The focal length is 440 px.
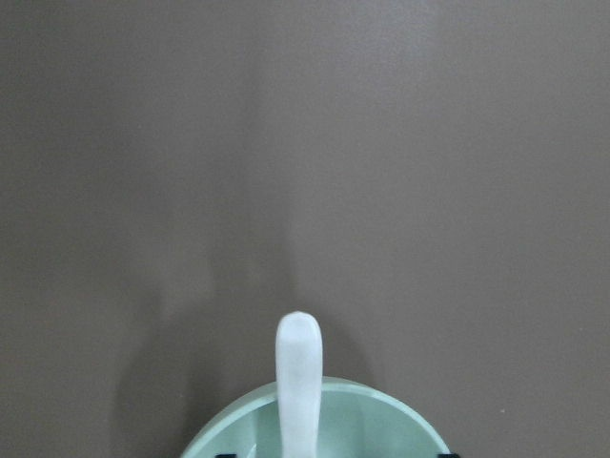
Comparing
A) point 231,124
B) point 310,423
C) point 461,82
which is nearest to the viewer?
point 310,423

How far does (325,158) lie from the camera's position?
22.8cm

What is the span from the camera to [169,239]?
0.214m

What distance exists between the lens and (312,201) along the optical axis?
0.227 meters

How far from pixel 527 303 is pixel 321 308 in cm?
12.2

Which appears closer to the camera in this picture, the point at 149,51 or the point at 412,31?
the point at 149,51

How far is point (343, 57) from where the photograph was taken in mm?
228

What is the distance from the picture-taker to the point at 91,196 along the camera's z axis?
0.206m

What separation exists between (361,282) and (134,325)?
0.378 feet

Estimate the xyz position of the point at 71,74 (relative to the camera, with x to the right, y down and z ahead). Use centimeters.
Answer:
(-10.7, -7.2, 20.3)

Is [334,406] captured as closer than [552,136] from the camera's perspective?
Yes

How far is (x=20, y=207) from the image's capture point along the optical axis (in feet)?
0.658

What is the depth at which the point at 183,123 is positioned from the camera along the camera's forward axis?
21.4 cm

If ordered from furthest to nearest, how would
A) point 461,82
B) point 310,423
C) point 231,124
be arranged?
point 461,82 → point 231,124 → point 310,423

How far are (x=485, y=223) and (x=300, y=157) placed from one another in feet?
0.363

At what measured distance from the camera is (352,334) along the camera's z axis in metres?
0.234

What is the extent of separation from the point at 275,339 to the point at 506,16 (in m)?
0.217

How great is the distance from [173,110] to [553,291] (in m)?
0.232

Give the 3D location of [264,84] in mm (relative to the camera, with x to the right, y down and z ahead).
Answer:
(-20, -73, 221)

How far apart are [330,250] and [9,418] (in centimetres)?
17.0

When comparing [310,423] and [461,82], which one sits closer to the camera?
[310,423]

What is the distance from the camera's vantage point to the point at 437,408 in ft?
0.804

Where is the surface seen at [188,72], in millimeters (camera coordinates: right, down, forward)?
(-56, -76, 213)
